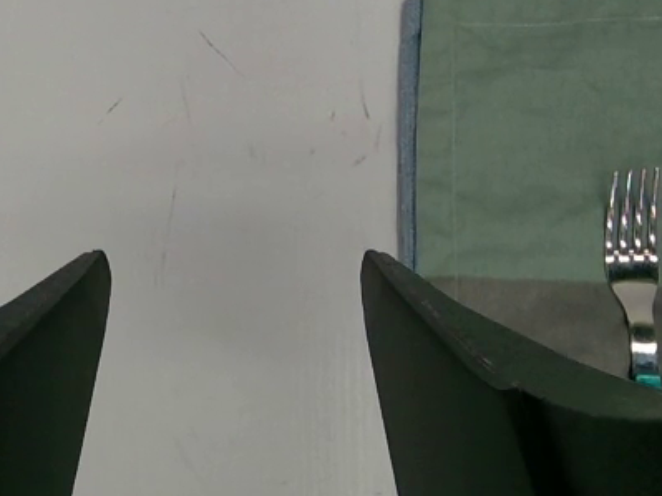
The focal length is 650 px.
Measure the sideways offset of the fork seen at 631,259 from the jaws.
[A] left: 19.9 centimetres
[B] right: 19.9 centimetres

B

